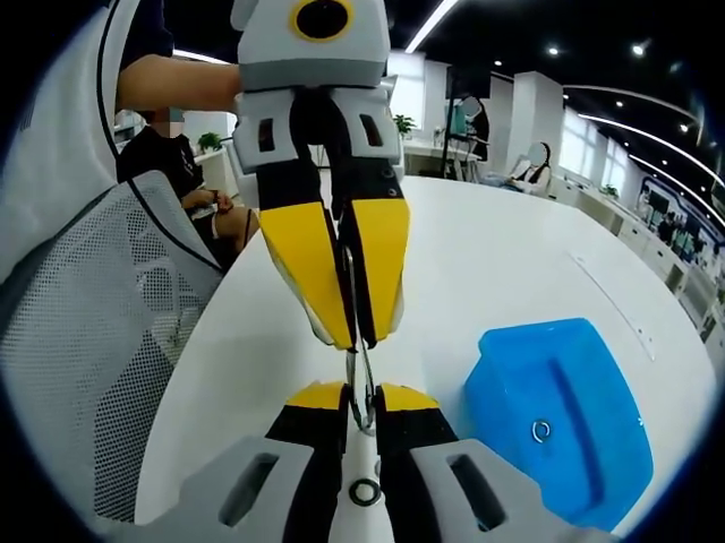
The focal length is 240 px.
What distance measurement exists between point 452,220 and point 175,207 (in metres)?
0.438

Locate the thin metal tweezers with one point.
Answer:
(351, 368)

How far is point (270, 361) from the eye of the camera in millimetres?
168

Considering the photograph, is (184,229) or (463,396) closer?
(463,396)

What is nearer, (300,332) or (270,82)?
(270,82)

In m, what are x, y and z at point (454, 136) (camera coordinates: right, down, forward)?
(0.728, -1.136, 1.591)

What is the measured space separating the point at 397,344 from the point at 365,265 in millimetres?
130

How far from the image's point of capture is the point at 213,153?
8.104 feet

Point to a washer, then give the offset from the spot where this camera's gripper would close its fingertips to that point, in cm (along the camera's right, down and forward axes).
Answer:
[543,430], offset (12.7, 5.0, -1.5)

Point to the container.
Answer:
(589, 463)

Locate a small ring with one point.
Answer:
[365,491]

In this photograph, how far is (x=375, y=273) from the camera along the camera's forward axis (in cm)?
7.6

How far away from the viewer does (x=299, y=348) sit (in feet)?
0.591

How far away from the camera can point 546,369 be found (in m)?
0.155

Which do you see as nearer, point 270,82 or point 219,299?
point 270,82

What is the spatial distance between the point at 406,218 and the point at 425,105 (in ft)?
14.922

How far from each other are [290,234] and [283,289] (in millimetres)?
179

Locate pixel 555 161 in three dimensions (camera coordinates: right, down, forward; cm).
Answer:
(349.5, -212.6, 294.2)

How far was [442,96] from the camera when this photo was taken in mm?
3194

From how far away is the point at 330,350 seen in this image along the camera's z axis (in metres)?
0.181

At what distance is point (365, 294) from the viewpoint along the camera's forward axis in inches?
3.00
